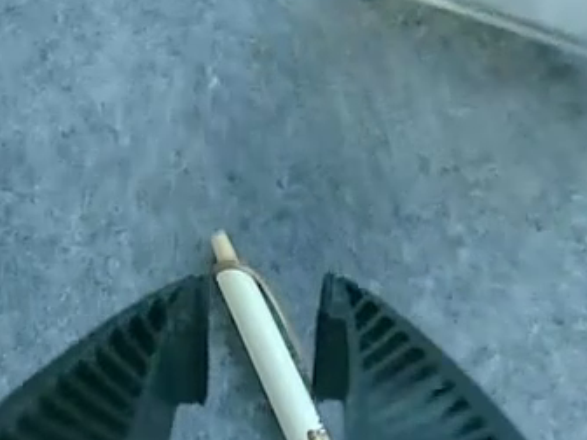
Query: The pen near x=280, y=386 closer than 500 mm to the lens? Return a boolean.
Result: True
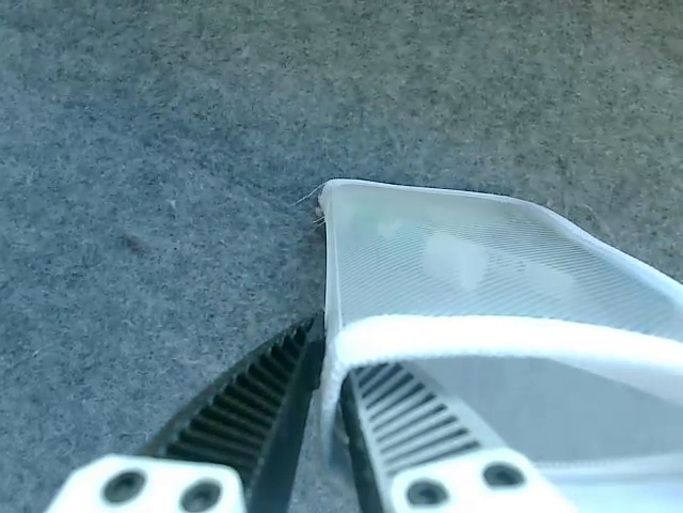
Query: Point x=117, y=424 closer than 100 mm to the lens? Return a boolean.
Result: False
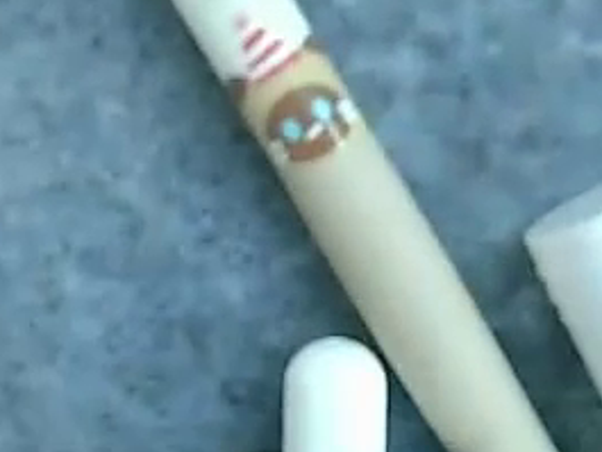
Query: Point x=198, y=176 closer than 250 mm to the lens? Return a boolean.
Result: True
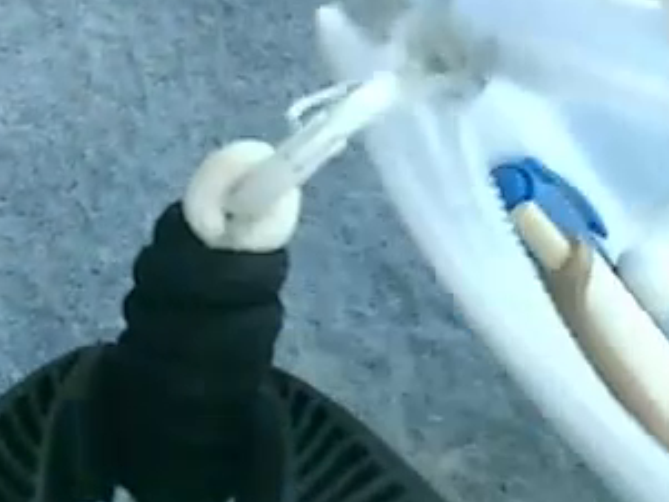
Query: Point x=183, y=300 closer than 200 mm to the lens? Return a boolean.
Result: True
